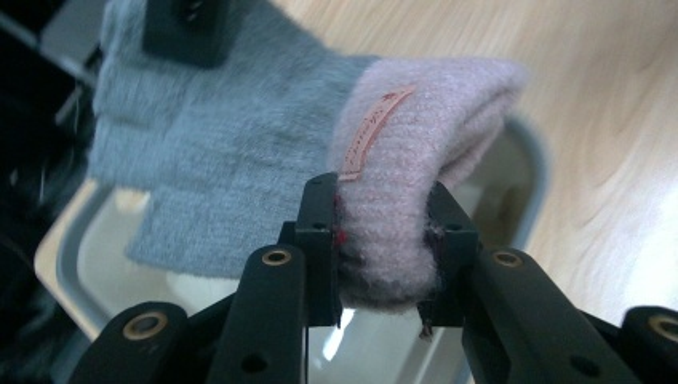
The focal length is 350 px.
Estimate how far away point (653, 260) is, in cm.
18.7
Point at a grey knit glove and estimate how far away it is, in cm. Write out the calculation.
Location: (216, 151)
Opposite edges: (95, 110), (457, 183)
Size in pixels = √((457 - 95)² + (183 - 110)²) = 369 px
True size ≈ 14.5 cm
Depth = focal length × true size / size in pixels = 350 × 14.5 / 369 = 13.8 cm
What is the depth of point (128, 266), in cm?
27.0
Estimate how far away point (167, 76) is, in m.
0.136
